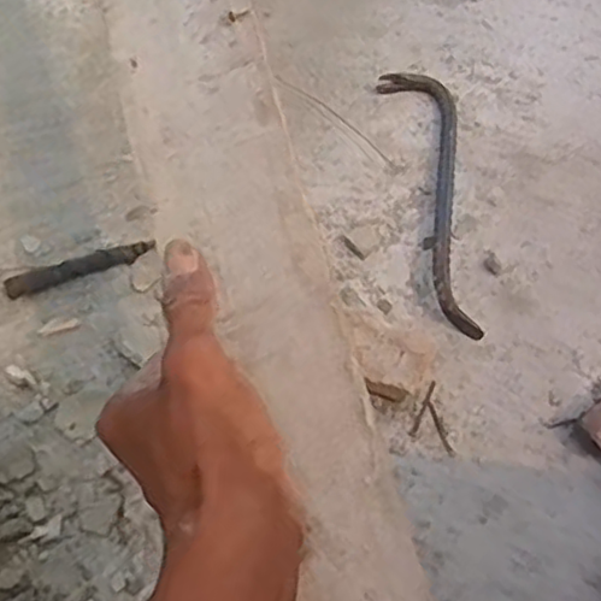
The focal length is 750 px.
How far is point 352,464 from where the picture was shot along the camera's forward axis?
363 millimetres

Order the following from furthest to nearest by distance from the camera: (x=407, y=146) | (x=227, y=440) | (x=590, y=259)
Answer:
1. (x=407, y=146)
2. (x=590, y=259)
3. (x=227, y=440)

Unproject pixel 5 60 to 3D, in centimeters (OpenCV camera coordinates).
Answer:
(-33.1, -27.7, 90.2)

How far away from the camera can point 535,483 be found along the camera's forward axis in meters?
0.609

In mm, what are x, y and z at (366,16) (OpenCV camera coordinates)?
(76, -332, 846)

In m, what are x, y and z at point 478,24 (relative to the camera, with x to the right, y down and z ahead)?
(0.204, -0.320, 0.822)

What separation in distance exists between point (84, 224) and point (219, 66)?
408 millimetres

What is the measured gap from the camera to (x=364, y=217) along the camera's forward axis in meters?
0.741

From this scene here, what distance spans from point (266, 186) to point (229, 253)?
0.038 metres

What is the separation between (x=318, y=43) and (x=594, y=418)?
0.506 meters

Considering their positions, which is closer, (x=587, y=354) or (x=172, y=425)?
(x=172, y=425)

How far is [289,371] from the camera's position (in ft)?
1.235

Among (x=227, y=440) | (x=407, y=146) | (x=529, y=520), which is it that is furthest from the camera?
(x=407, y=146)

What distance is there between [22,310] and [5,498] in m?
0.167

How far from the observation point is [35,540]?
2.132ft

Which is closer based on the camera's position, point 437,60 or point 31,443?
point 31,443

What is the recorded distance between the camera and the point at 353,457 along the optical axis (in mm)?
363

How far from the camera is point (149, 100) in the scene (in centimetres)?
41.2

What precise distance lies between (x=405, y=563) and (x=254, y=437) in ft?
0.311

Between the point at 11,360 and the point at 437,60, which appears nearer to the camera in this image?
the point at 11,360

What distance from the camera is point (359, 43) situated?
82.8cm

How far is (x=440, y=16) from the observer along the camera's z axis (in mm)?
835

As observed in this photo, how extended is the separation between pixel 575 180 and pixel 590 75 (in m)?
0.150
